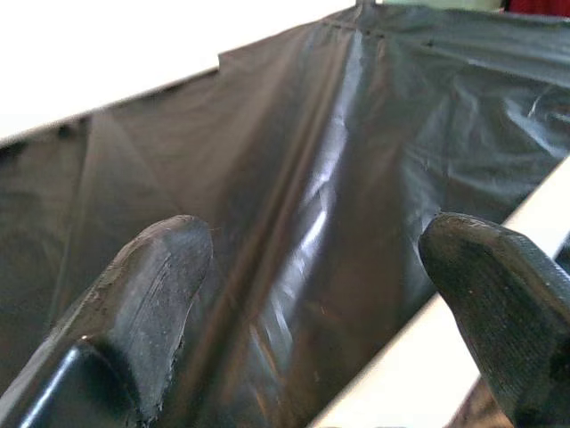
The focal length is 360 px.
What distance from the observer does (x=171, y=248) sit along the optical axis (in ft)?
0.248

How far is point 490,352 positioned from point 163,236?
7.2cm

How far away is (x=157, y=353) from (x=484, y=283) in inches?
2.60

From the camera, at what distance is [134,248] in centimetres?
7.4

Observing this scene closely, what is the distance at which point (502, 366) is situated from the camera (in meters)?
0.071

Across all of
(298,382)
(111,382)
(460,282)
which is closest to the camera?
(111,382)

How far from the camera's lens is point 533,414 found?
0.066m

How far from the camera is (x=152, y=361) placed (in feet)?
0.216

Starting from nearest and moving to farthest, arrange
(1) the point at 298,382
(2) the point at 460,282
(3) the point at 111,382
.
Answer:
1. (3) the point at 111,382
2. (2) the point at 460,282
3. (1) the point at 298,382

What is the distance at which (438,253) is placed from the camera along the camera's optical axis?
0.092 metres

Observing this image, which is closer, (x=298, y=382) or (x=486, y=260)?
(x=486, y=260)

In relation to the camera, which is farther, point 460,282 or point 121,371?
point 460,282

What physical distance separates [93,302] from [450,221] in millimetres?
78

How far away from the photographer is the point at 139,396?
0.063 metres

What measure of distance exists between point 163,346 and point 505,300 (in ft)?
0.215

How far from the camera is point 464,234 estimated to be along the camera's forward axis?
8.1cm

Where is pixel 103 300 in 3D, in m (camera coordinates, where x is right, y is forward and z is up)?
(-0.031, 0.061, -0.015)

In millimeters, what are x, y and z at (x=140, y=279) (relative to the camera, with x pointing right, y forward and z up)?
(-27, 65, -12)

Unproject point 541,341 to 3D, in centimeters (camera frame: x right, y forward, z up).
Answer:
(4.2, 6.0, -2.1)

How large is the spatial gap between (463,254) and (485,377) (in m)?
0.026

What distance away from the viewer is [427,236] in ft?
0.324

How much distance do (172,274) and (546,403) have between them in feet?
0.236
